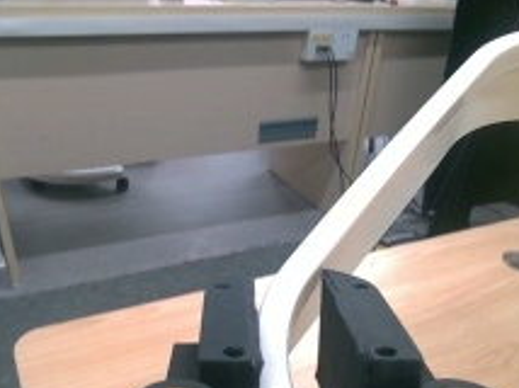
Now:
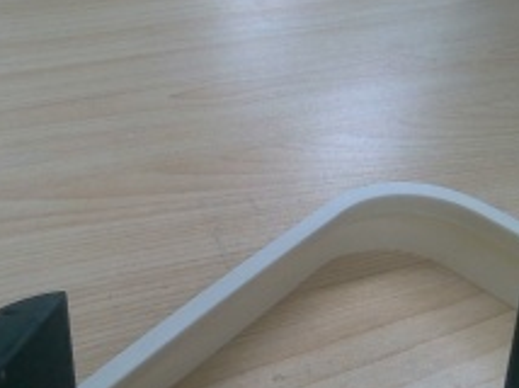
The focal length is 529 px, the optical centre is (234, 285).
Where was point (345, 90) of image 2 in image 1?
out of view
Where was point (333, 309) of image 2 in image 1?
out of view
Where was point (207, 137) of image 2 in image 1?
out of view
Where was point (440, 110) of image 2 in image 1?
out of view
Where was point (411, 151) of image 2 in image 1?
out of view
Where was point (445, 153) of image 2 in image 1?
out of view
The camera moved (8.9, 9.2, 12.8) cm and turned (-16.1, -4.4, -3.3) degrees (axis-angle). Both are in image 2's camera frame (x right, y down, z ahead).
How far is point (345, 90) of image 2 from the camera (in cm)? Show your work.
Match in image 1: out of view, so can't triangulate
Depth by eye ≈ 27.4 cm
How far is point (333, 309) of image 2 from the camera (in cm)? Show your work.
Match in image 1: out of view, so can't triangulate
Depth by eye ≈ 18.4 cm
